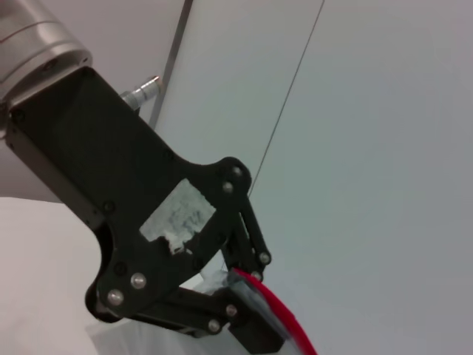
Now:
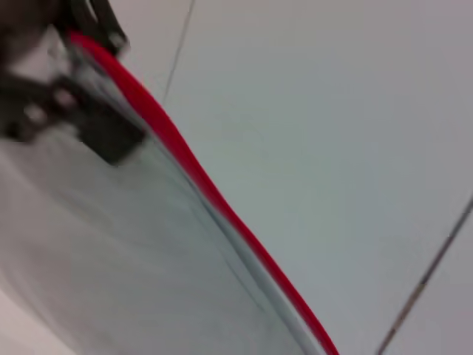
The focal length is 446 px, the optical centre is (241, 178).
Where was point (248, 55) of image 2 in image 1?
[332, 170]
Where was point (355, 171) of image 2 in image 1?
[440, 298]
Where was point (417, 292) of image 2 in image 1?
out of view
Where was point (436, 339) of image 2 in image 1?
out of view
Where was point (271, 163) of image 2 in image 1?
[352, 275]
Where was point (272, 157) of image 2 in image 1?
[352, 269]
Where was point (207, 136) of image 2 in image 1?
[287, 239]
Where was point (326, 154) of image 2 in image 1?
[409, 275]
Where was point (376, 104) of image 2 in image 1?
[462, 234]
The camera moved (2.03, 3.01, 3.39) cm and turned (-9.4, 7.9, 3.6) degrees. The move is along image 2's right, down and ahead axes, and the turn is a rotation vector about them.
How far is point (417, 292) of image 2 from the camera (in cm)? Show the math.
In image 1: out of view, so can't triangulate
Estimated depth ~ 31.6 cm
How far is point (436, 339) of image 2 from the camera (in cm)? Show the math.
In image 1: out of view, so can't triangulate
Estimated depth ~ 31.0 cm
